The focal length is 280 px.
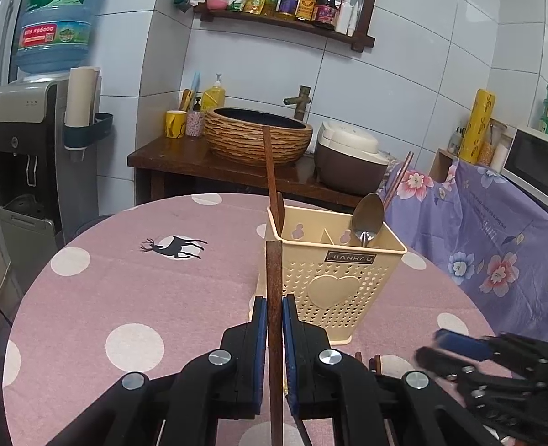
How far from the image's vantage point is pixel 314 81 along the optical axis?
3.632 ft

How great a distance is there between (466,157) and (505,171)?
0.702 feet

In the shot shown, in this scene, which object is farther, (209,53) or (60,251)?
(209,53)

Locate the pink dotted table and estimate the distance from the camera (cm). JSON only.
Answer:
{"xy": [128, 291], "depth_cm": 33.5}

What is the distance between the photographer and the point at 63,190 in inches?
26.83

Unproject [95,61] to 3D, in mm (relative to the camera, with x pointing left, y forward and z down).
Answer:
(600, 686, -548)

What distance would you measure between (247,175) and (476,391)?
776 mm

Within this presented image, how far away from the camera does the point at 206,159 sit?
2.858 ft

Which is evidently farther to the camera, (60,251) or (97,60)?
(97,60)

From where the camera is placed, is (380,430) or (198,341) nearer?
(380,430)

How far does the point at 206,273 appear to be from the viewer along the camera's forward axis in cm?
40.7

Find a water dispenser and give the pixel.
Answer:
[41,163]

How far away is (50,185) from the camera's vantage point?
619 mm

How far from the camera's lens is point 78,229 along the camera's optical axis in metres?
0.815

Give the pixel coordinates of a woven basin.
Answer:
[258, 138]

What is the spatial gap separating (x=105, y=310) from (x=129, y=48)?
80.9cm

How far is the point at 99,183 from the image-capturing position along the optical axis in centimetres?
89.9

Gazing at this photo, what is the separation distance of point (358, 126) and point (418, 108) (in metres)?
0.329

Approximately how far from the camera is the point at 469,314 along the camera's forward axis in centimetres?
43.0

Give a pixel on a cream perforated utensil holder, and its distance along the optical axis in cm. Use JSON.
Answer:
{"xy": [334, 277], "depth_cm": 26.6}

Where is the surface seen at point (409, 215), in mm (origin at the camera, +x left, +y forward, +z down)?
(-435, 828, -27)

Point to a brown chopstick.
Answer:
(274, 383)

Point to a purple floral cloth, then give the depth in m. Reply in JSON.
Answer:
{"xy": [503, 245], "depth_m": 0.710}
